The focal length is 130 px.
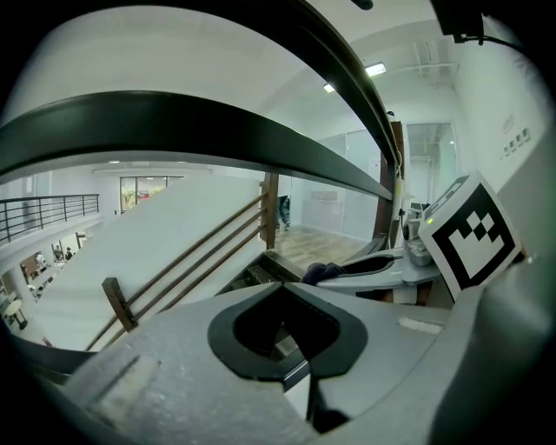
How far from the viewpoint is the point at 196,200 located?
1236 mm

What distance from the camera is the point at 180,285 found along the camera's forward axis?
1179 millimetres

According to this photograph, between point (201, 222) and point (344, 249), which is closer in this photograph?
point (201, 222)

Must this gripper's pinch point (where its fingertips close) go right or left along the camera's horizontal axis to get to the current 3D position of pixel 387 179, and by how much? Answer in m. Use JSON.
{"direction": "right", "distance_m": 0.460}

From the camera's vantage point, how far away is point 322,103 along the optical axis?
8.859 ft

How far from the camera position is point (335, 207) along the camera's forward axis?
114.50 inches

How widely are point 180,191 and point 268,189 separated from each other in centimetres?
100.6

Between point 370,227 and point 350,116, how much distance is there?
2.47 meters

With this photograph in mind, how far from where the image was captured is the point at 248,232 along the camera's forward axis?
1.64m

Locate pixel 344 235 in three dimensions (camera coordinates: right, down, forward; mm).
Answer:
(1443, 364, 2783)

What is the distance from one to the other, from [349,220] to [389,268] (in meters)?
2.91

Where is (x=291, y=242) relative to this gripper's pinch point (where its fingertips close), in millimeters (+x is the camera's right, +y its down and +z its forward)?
(178, 348, 2064)

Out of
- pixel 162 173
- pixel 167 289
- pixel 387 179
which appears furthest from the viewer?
pixel 162 173

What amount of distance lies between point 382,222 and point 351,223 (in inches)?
93.80

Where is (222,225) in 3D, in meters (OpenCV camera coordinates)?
(-0.645, 0.074, 1.404)

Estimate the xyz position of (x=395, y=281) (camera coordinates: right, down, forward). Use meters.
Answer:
(0.101, 0.055, 0.087)

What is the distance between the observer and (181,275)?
1180 mm

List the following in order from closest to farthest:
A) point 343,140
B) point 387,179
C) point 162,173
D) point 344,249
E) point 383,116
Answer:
point 383,116 < point 387,179 < point 344,249 < point 343,140 < point 162,173

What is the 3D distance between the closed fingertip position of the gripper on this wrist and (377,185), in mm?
284

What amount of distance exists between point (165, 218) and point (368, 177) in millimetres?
1558

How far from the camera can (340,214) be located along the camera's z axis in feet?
9.22

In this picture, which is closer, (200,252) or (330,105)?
(200,252)

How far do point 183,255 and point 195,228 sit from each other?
31.8cm

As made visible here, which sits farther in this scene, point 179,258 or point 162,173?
point 162,173

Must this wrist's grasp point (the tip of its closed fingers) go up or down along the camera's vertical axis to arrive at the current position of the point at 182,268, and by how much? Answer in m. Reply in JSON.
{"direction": "down", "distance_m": 0.494}

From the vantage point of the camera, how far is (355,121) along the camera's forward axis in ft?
7.30

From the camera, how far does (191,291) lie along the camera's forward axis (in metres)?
1.25
